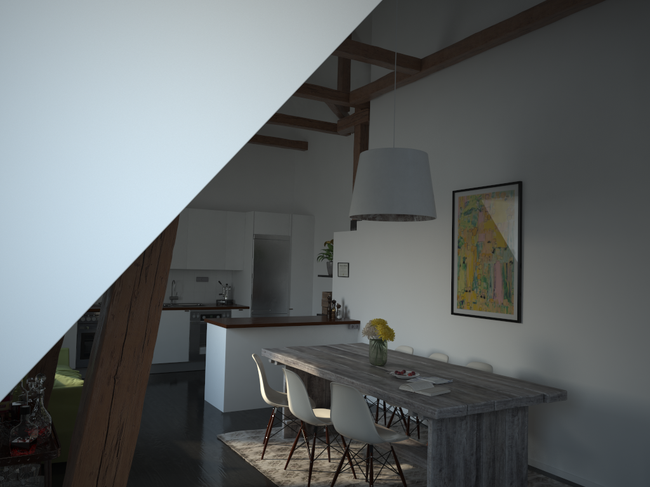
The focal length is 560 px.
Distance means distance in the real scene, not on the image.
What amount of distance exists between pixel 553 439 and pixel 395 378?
1.47m

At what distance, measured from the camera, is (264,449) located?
14.7 ft

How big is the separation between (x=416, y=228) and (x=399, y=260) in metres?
0.43

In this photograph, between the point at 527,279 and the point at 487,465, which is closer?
the point at 487,465

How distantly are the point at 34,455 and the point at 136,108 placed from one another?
6.22 feet

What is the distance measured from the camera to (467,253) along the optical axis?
519cm

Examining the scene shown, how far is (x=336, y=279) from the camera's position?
23.7 ft

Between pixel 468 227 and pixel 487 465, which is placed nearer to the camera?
pixel 487 465

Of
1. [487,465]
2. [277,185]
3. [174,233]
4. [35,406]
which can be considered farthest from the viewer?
[277,185]

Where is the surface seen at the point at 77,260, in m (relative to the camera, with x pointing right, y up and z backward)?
(-0.47, -0.03, -1.07)

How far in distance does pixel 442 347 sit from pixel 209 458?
2388 millimetres

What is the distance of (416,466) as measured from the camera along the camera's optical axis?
4413 mm

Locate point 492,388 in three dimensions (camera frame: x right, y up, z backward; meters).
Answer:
(1.10, -0.95, -3.70)

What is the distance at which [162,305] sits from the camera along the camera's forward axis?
5.54 ft

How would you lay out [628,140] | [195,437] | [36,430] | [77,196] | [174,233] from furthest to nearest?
[195,437] > [628,140] > [36,430] > [174,233] > [77,196]

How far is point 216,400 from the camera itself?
6.06m

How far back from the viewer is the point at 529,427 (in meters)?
4.54

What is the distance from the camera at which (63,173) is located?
106 cm

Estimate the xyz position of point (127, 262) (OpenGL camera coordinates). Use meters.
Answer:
(-0.39, -0.04, -1.11)

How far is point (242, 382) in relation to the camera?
5.99m

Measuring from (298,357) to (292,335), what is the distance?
158cm

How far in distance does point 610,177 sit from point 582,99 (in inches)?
25.9

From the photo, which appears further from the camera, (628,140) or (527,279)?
(527,279)
